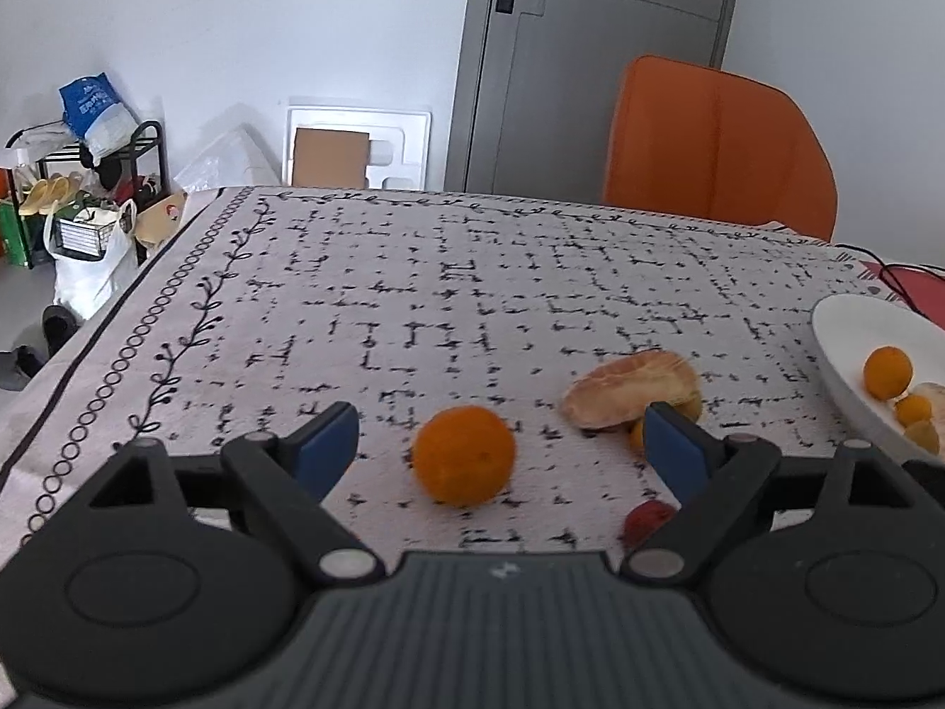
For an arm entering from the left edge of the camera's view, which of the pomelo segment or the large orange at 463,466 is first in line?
The large orange
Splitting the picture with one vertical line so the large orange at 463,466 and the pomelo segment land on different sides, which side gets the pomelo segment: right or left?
Right
